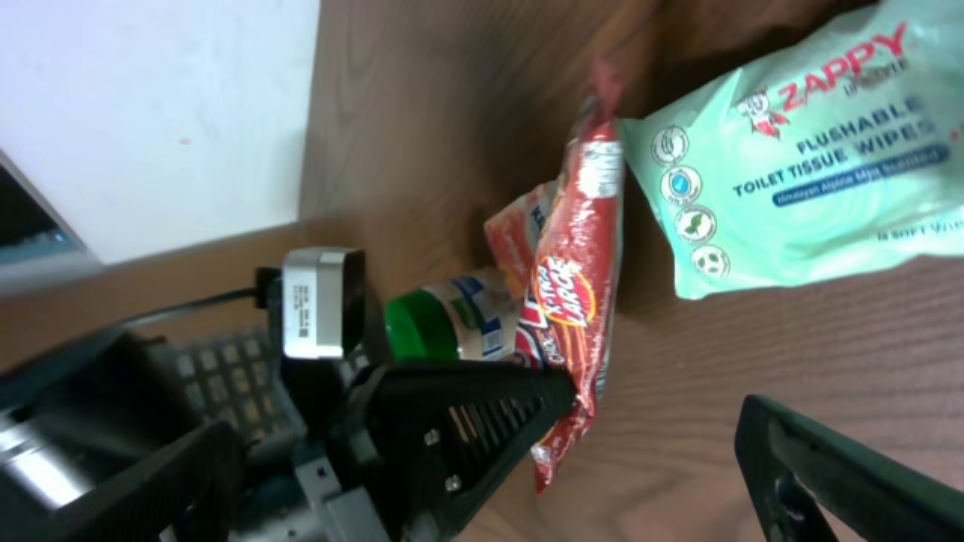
In 'from the camera, the pale green wipes pack is on the ___ of the red snack bar wrapper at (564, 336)', which option is correct, left or right?

right

Of the pale green wipes pack and the red snack bar wrapper, how many sit further left in the photo than the red snack bar wrapper: one or none?

none

